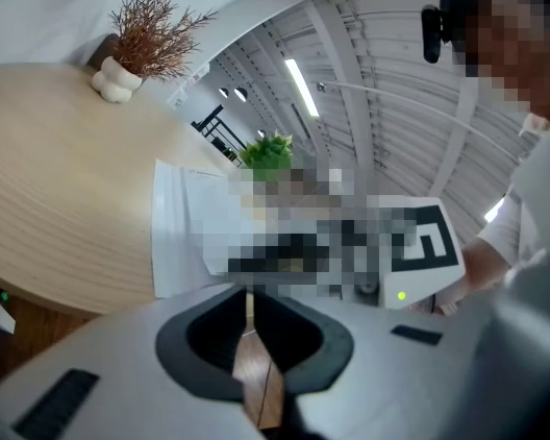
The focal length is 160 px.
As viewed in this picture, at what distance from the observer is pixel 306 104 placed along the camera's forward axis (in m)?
2.449

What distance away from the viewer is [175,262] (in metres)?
0.149

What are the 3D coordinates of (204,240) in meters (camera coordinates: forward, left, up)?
(0.196, 0.093, -0.028)

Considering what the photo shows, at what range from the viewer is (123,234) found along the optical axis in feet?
0.366

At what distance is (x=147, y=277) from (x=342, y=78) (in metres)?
2.692

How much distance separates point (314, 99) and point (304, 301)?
3165mm

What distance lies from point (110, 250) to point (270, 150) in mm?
564

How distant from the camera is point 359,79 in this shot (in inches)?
64.95

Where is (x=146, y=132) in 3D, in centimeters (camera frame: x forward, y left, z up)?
(25.3, 28.8, 19.4)

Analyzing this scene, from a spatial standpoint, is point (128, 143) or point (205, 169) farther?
point (205, 169)

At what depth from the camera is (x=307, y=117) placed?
3493mm

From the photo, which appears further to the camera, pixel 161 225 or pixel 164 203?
pixel 164 203

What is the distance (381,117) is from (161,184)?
10.198 feet

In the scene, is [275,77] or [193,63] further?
[275,77]

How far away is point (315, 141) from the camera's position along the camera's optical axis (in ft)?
13.049

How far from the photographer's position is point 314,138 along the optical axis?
3.906 m

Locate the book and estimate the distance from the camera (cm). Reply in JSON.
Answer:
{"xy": [183, 242], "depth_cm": 17.7}

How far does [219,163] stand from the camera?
665 mm
